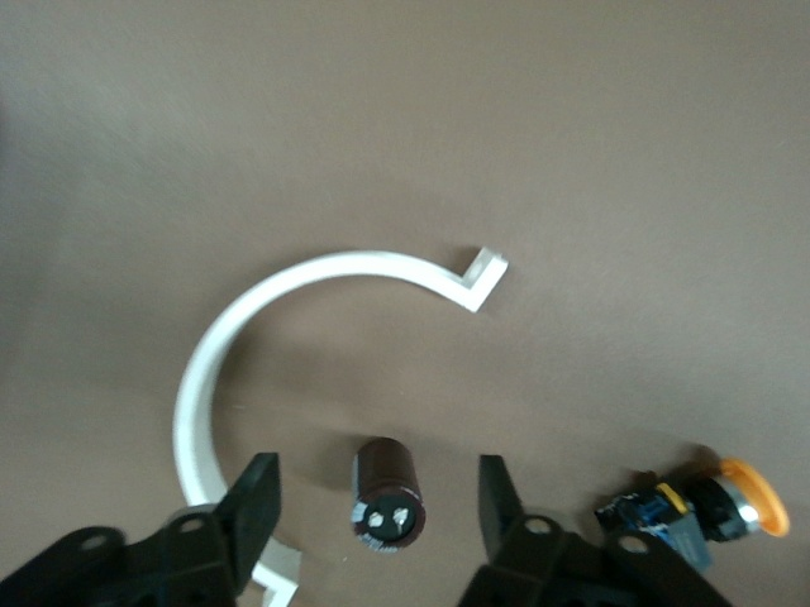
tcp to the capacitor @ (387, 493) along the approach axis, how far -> 1.1 inches
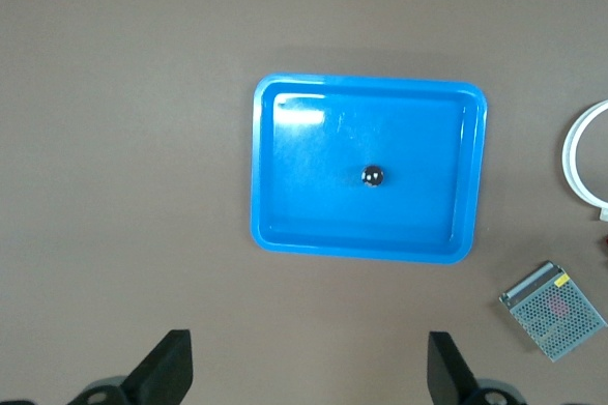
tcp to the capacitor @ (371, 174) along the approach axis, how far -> 16.3 inches
